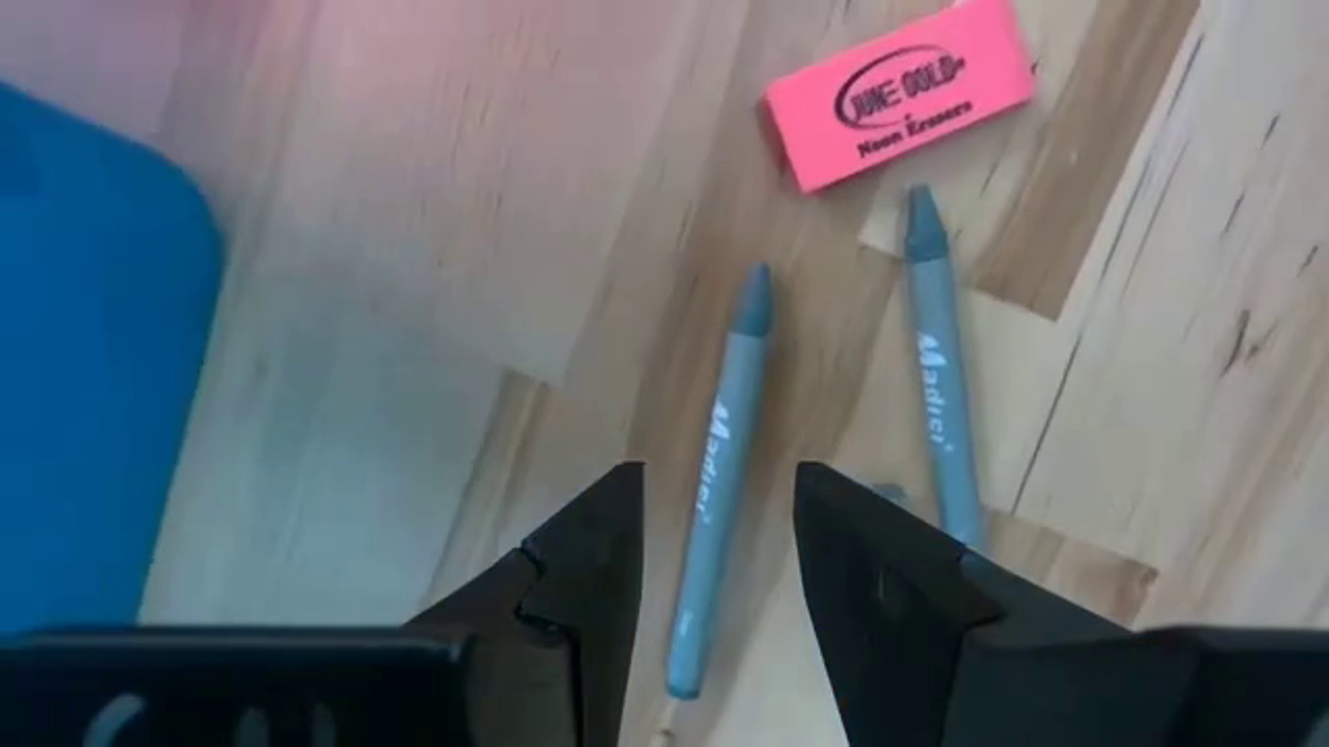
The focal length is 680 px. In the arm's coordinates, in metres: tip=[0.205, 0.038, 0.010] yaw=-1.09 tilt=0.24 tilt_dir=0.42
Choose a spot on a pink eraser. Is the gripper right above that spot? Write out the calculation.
Pink eraser: pixel (900, 94)
Spot straight below the gripper: (720, 466)
Gap right in the image ≈ 0.032 m
Gap up in the image ≈ 0.069 m
Image right, in the arm's axes = (cos(yaw), sin(yaw)) = (cos(-1.09), sin(-1.09)) = (0.462, -0.887)
Image up, in the arm's axes = (-sin(yaw), cos(yaw)) = (0.887, 0.462)
Move = gap right · image right + gap up · image up = 0.032 · (0.462, -0.887) + 0.069 · (0.887, 0.462) = (0.076, 0.003) m
Goal = tip + move = (0.205, 0.038) + (0.076, 0.003) = (0.281, 0.041) m
Distance to move = √(0.076² + 0.003²) = 0.076 m
Lined up (within 0.02 m)? 0.076 ≥ 0.02, so no
